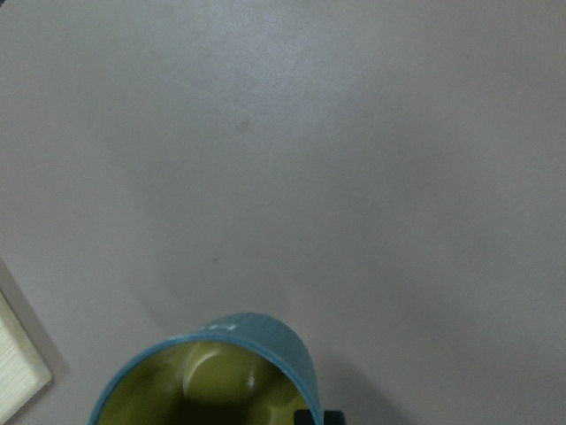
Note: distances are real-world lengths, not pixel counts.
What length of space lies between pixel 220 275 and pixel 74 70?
0.240 meters

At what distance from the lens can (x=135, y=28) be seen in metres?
0.368

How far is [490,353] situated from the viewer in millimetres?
282

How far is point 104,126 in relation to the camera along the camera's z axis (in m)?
0.373

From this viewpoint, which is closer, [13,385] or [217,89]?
[217,89]

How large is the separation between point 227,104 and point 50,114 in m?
0.182

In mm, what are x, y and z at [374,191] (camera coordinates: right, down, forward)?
(68, -15, 307)

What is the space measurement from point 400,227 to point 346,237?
40 millimetres

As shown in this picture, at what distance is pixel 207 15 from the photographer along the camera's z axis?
0.349 meters

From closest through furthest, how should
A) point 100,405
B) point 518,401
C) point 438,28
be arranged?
point 100,405 < point 518,401 < point 438,28

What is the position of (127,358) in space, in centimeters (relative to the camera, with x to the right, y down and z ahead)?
(-13.7, 12.8, 35.7)

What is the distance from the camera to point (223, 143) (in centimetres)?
34.1

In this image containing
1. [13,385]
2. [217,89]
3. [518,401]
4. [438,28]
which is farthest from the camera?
[13,385]

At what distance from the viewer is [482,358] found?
28.4 cm

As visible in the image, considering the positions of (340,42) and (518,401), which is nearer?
(518,401)

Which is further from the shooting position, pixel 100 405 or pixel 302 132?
pixel 302 132

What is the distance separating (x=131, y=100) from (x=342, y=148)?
0.196 metres

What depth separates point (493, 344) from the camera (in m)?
0.282

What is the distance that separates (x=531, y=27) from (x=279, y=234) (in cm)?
23.1

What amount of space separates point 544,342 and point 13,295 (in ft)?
1.477

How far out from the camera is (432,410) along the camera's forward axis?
291 mm

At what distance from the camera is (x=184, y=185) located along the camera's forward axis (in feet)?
1.145

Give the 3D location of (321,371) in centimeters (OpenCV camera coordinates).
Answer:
(2.9, 12.3, 31.3)
